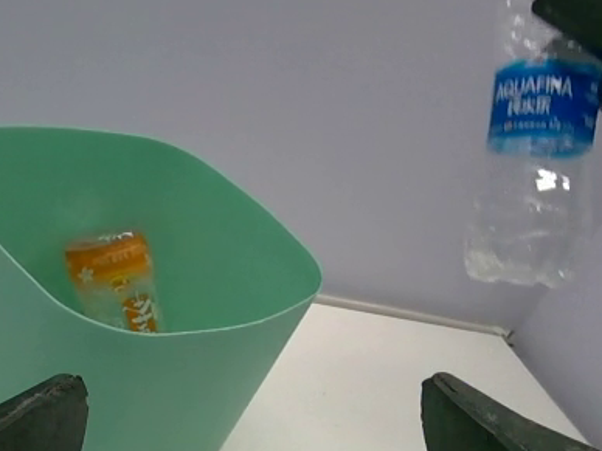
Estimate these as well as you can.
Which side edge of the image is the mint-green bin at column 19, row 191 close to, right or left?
left
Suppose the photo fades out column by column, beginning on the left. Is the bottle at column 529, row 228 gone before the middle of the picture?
no
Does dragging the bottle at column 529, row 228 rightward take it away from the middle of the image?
yes
